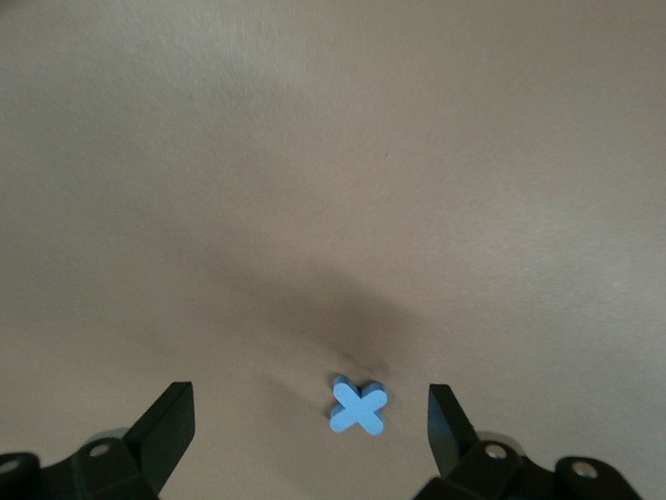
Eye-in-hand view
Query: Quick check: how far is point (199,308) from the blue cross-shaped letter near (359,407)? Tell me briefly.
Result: About 8.5 cm apart.
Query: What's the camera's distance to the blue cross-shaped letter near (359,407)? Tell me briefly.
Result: Depth: 17.8 cm.
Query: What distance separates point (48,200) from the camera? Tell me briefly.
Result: Maybe 18.0 cm.
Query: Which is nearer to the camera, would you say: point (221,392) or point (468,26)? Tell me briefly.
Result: Point (468,26).
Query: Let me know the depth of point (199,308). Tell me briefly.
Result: 18.3 cm, roughly.
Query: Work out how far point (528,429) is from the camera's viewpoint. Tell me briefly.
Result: The camera is 18.2 cm from point (528,429).
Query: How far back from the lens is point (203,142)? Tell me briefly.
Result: Approximately 17.1 cm.
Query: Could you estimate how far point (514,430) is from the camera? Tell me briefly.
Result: Its depth is about 18.2 cm.
